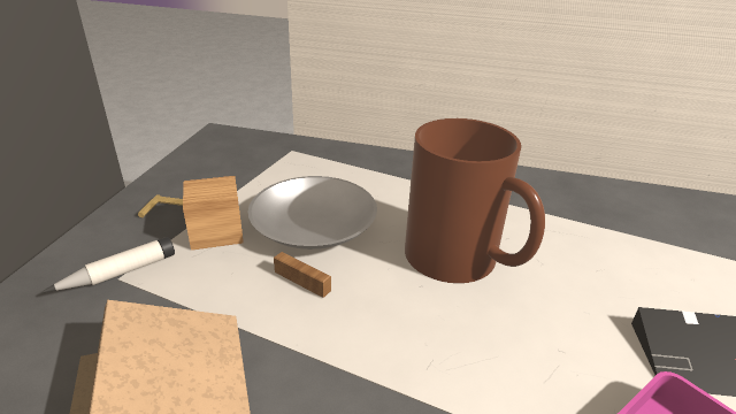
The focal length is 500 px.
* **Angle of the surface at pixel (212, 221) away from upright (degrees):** 0°
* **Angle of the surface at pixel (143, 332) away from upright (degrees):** 65°
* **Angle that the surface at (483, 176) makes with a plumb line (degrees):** 0°
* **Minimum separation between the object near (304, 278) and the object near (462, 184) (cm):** 7.4 cm
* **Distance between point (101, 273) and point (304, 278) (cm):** 15.3 cm
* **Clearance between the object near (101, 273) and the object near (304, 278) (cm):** 8.5 cm
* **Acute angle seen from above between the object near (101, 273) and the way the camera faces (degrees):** 50°
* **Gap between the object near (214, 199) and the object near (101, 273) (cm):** 1.4 cm
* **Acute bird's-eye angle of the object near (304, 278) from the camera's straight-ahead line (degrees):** 57°
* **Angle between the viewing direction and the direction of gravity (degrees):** 57°
